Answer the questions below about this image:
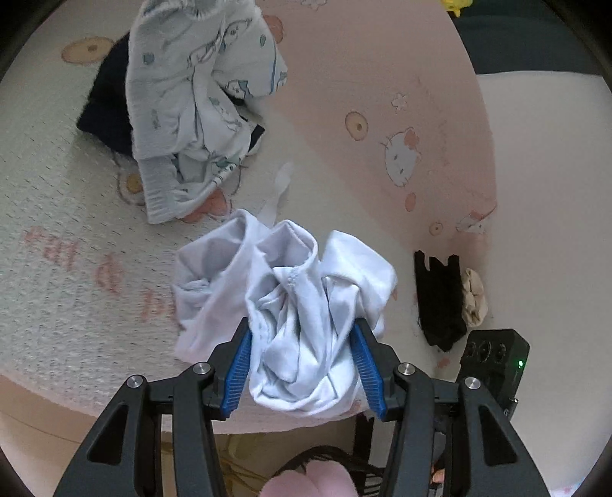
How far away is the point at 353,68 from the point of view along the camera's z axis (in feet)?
1.208

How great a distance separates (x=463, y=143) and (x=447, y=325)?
58.3cm

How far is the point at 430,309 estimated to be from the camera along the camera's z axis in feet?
2.129

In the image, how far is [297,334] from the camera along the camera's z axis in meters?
0.106

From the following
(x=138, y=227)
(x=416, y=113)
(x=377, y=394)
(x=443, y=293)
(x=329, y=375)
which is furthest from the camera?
(x=443, y=293)

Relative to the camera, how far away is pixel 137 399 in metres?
0.053

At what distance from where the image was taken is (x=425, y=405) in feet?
0.185

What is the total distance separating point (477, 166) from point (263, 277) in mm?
847

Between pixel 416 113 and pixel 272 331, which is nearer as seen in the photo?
pixel 272 331

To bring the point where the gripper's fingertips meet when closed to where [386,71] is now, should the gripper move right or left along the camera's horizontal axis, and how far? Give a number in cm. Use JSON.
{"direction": "right", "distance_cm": 18.7}

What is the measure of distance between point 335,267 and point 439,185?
0.688m

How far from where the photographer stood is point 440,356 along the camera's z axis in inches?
26.08

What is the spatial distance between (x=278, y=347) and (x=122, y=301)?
0.388 feet

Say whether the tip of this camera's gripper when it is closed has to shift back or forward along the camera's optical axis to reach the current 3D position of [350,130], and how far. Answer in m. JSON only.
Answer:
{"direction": "forward", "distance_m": 0.310}

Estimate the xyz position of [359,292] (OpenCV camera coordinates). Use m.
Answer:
(0.028, 0.016, 0.114)

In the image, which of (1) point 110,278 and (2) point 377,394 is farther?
(1) point 110,278

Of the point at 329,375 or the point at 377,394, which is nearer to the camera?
the point at 377,394

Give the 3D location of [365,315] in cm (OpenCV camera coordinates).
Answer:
(3.2, 2.9, 11.6)

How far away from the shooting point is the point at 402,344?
1.664 feet

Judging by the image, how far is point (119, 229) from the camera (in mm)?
130

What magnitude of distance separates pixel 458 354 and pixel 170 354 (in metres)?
0.819

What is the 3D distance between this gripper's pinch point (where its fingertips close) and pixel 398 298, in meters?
0.472

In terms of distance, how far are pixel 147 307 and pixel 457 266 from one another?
816 mm

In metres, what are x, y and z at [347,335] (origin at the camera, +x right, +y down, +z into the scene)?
(0.020, 0.036, 0.106)

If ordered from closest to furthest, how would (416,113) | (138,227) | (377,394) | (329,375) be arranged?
(377,394), (329,375), (138,227), (416,113)

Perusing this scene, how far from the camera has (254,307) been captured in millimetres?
114

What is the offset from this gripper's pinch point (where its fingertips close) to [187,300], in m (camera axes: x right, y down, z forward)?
(-0.082, -0.006, 0.020)
